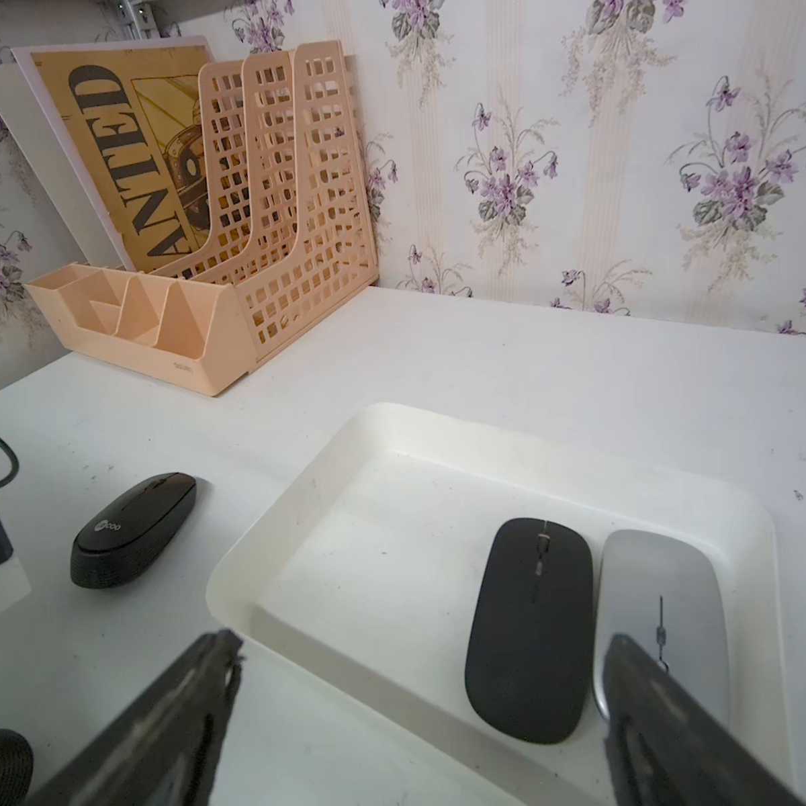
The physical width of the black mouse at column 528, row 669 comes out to 2.3 inches.
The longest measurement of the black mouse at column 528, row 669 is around 4.3 inches.
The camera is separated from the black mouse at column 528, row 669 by 8.6 inches.
